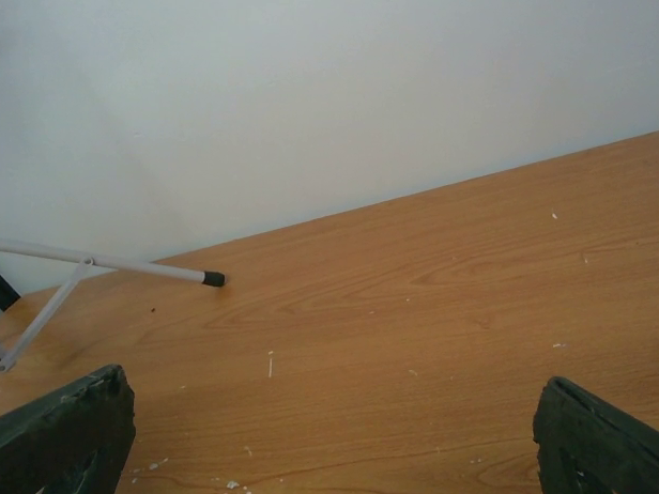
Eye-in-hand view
what is distance between the spot at pixel 197,370 and the spot at pixel 293,108
[metres]

Approximately 0.333 m

Checking: how far is the spot at pixel 154,280 from the spot at pixel 128,175? [metres]

Approximately 0.162 m

Could you figure out which of the spot at pixel 128,175 and the spot at pixel 363,339 is farther away?

The spot at pixel 128,175

If you measured from the camera, would the spot at pixel 210,276 or the spot at pixel 63,137 be closer?

The spot at pixel 210,276

Please verify whether the lens is less than 0.32 m from the spot at pixel 154,280.

No

Tell me how far into the scene the spot at pixel 293,108 sits, measured from the camera. [metres]

Approximately 0.533 m

the camera and the spot at pixel 197,370 less than 0.2 m apart?

No

